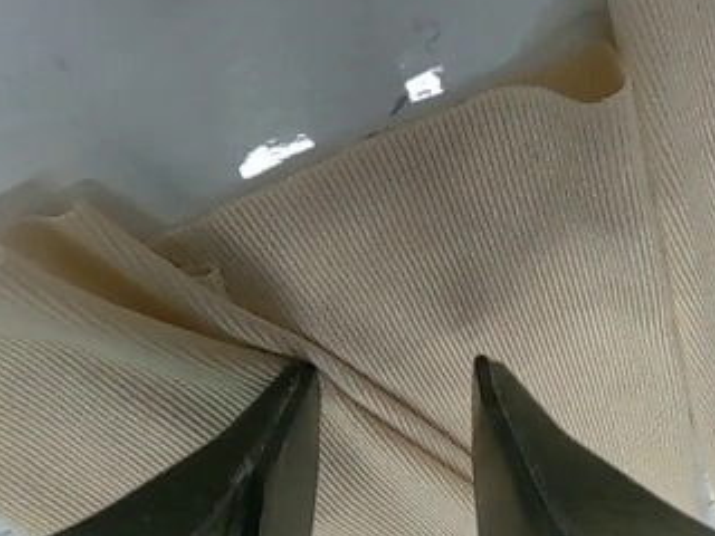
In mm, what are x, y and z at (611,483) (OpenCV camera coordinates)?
(27, 23, 91)

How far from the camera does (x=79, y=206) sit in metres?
0.113

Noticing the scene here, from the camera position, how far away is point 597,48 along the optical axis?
0.374 feet

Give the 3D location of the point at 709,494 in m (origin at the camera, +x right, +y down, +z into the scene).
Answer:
(0.102, 0.066, 0.248)

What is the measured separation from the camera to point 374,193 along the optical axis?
0.410 ft

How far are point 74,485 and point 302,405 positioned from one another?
2.14 inches

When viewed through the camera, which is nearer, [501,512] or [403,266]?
[501,512]

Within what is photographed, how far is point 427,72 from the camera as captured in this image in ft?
0.364

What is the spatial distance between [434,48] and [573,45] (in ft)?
0.063

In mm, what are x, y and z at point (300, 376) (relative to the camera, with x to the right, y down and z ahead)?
(-9, 16, 134)

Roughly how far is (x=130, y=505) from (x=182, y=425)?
0.203ft

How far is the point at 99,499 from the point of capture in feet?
0.523

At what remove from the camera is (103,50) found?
0.322 feet

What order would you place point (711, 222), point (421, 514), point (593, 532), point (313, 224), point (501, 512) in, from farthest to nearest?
point (421, 514)
point (711, 222)
point (313, 224)
point (501, 512)
point (593, 532)

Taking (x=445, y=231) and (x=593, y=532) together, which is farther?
(x=445, y=231)

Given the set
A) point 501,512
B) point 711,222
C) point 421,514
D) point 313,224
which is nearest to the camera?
point 501,512

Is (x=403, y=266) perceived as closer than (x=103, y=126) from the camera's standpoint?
No

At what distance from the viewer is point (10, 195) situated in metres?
0.110

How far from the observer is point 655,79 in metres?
0.120

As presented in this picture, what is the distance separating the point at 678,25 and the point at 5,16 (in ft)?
0.270

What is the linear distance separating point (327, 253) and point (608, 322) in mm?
63

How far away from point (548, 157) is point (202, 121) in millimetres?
50

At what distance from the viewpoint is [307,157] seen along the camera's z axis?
4.60 inches
